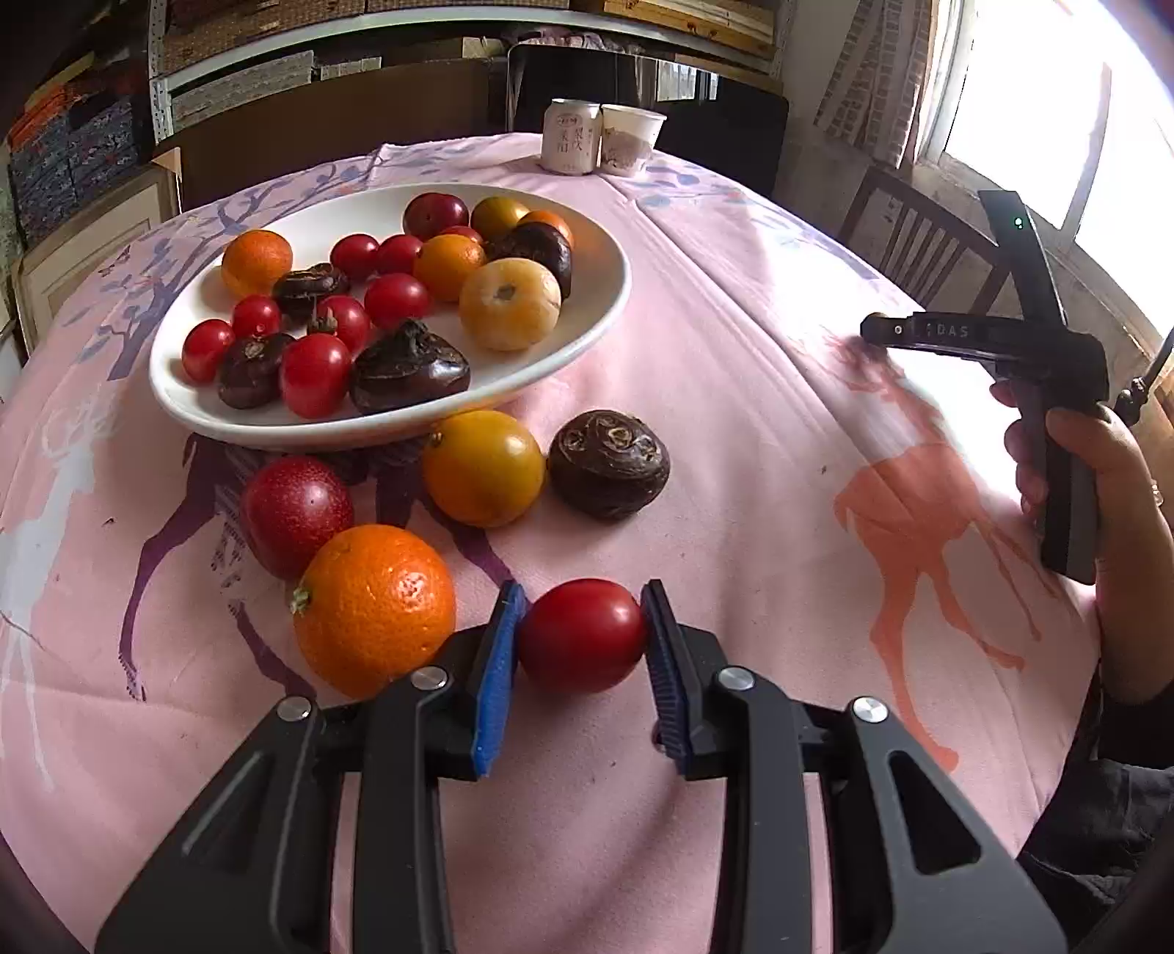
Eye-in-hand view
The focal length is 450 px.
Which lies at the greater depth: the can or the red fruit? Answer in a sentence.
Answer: That would be the can.
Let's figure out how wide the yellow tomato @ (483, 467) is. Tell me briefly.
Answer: The yellow tomato @ (483, 467): about 0.037 m.
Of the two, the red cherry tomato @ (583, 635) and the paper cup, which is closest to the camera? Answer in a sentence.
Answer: The red cherry tomato is the nearer one.
